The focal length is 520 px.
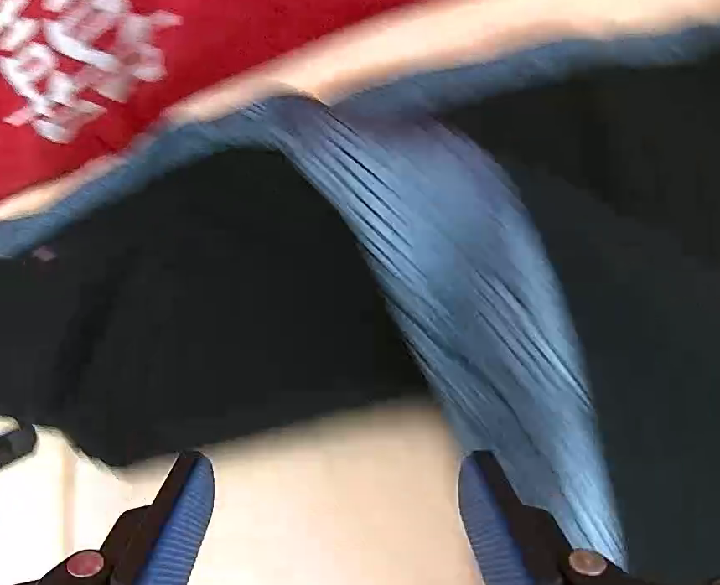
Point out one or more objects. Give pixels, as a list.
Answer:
- grey-blue waistband [456,263]

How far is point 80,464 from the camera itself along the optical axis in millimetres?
300

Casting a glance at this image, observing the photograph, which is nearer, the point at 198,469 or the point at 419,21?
the point at 198,469

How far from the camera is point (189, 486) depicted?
96 mm

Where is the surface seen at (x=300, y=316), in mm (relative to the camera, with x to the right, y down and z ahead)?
(-31, 12, 265)

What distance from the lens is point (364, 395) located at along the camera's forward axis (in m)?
0.24

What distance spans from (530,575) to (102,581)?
0.07m

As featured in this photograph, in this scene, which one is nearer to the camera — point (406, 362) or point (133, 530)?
point (133, 530)

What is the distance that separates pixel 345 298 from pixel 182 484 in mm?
169

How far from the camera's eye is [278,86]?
347 mm

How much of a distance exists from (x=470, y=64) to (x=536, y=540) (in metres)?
0.27

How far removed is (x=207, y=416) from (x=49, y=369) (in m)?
0.16

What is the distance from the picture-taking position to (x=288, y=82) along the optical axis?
0.34 m

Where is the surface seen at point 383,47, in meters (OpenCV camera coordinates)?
(0.017, -0.165, 0.318)

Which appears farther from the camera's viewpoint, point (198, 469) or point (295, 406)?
point (295, 406)

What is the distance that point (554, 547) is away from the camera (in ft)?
0.25

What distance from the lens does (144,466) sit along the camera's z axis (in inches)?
10.64

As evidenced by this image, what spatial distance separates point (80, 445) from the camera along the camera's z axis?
0.30 meters
